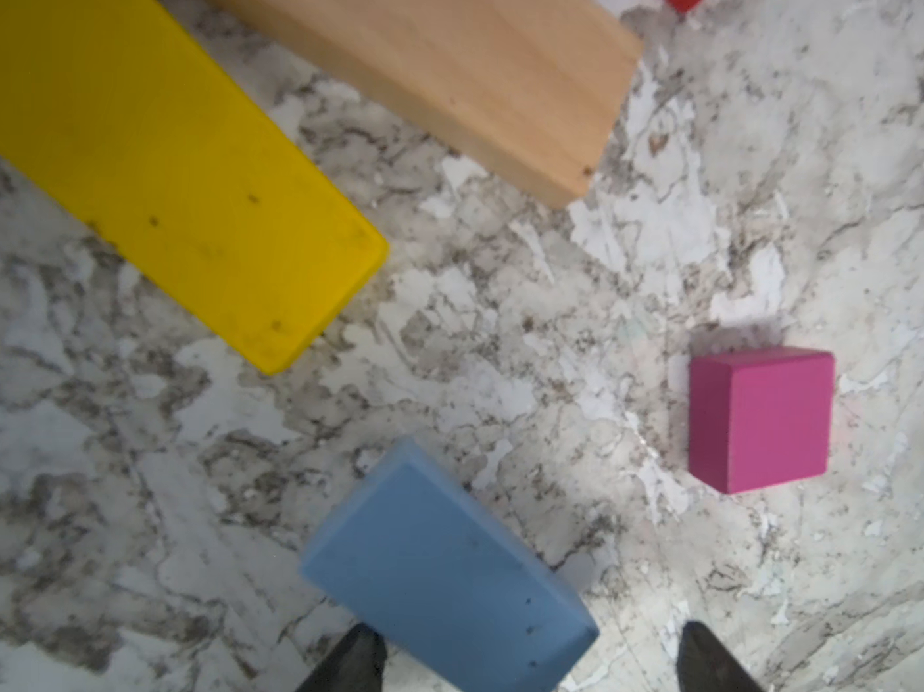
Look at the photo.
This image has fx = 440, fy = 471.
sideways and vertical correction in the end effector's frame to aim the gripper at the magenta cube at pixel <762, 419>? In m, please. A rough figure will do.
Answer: right: 0.06; up: 0.04
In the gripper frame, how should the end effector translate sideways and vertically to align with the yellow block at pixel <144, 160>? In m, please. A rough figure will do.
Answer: left: 0.06; up: 0.09
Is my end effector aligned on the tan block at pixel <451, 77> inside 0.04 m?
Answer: no
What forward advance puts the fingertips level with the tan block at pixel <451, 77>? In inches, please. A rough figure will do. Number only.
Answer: 1
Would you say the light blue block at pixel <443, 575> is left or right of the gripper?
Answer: left
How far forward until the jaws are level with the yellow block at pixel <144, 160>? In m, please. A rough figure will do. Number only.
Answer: 0.01
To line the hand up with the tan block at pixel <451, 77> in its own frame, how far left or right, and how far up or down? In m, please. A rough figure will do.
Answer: left: 0.01; up: 0.10
